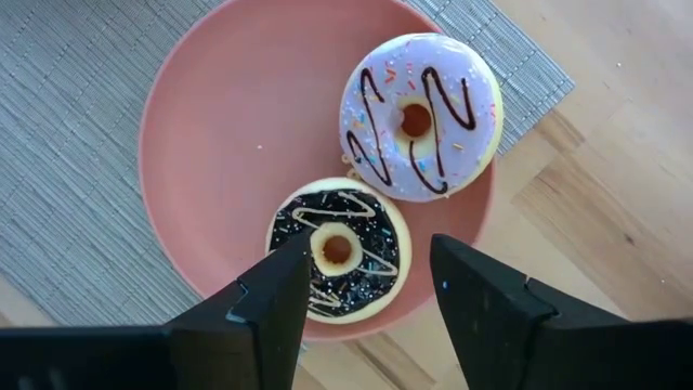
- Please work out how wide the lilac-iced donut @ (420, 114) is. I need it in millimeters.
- 74 mm.
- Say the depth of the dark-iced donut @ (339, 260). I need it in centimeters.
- 17.9 cm.
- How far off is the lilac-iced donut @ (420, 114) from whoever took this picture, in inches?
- 6.5 in.
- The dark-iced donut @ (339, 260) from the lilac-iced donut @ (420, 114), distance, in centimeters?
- 8.2 cm.
